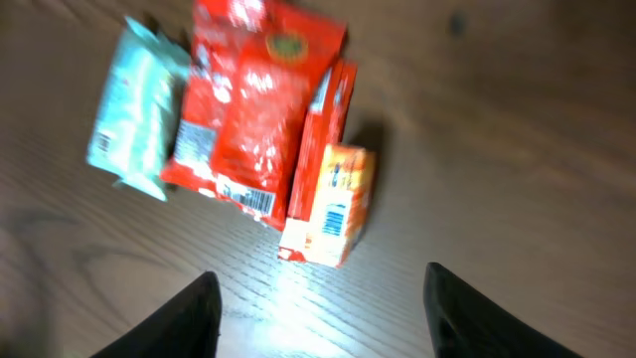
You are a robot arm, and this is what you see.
Q1. Which half of the photo should I crop off to remove the green packet at pixel (137, 113), right or left?
A1. Left.

Q2. In a photo editor, should I drag the green packet at pixel (137, 113) right or left to bring it horizontally closer to the larger red snack packet at pixel (283, 63)?
A2. Right.

